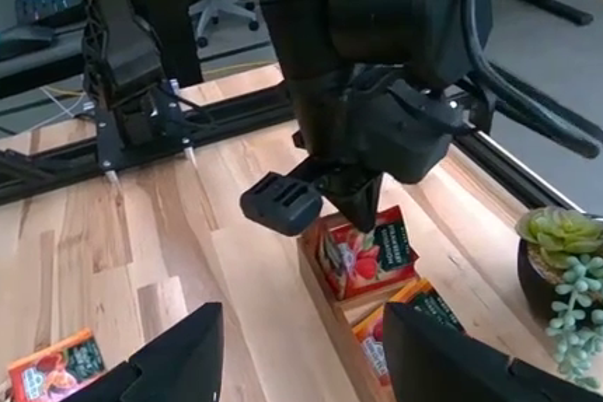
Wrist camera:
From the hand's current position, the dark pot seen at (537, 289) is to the right.
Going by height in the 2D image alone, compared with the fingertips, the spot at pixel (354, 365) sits lower.
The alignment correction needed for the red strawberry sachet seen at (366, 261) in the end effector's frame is 65 mm to the right and 85 mm down.
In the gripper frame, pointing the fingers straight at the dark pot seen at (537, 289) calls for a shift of 197 mm to the right and 103 mm down.
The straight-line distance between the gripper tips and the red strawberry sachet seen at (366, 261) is 255 mm.
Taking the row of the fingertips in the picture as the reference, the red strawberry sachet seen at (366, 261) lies above it.
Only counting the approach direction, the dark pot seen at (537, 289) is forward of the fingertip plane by 218 mm.
